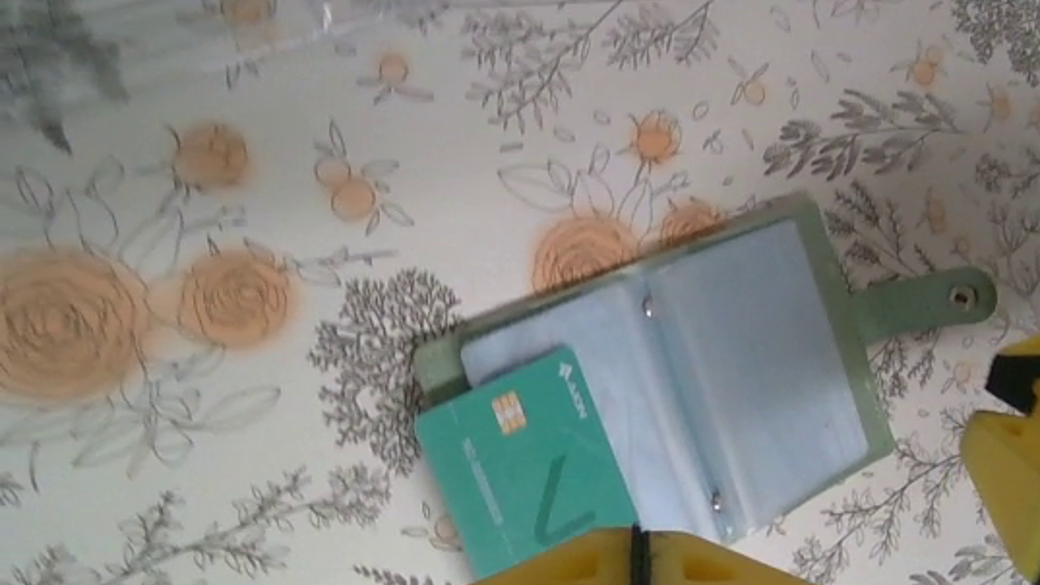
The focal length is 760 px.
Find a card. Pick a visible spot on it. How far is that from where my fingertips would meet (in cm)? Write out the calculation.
Where the fingertips would meet: at (640, 566), depth ≈ 9.4 cm
Card: at (533, 465), depth ≈ 22.8 cm
Forward = object depth − fingertip depth = 22.8 − 9.4 = 13.4 cm
Right of the fingertips ≈ -3.0 cm
Down from the fingertips ≈ 1.9 cm
Straight-line distance = √(forward² + right² + down²) = √(13.4² + (-3.0)² + 1.9²) = 13.9 cm
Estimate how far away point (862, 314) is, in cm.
29.8
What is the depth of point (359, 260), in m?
0.22
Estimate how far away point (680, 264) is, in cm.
25.9
